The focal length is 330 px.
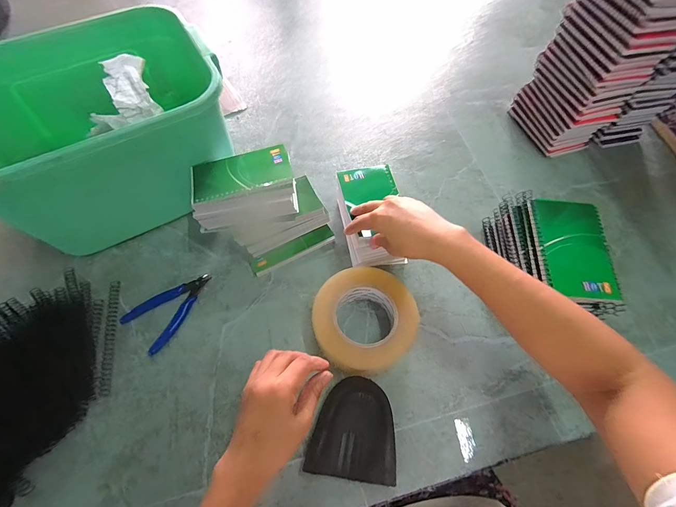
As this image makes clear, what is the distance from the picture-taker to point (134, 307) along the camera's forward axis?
1.587ft

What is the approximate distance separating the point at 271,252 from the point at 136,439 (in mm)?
287

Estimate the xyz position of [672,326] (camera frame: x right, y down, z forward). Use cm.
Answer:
(47.9, 10.4, 46.4)

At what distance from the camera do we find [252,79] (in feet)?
2.346

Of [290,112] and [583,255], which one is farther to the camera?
[290,112]

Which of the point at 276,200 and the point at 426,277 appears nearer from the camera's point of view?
the point at 276,200

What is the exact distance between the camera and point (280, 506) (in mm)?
374

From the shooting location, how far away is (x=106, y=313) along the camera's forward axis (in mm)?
476

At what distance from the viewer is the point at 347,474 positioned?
376 millimetres

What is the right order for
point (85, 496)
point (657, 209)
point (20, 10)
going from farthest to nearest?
point (20, 10)
point (657, 209)
point (85, 496)

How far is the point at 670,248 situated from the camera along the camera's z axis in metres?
0.519

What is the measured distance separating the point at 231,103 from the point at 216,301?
421 millimetres

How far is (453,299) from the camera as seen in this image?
479 mm

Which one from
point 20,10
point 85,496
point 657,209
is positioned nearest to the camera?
point 85,496

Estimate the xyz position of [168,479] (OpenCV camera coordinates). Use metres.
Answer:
(-0.198, 0.264, 0.390)

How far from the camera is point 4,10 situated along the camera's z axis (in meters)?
0.791

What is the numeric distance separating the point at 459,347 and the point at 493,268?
17.1 centimetres

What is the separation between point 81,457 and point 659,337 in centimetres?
77.3

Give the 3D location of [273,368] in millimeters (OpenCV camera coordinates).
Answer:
(-62, 113, 324)

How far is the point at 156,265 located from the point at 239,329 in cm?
17.2

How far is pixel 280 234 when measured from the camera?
48.2cm

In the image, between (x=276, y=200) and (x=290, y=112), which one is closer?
(x=276, y=200)

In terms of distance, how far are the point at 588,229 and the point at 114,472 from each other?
0.638 m
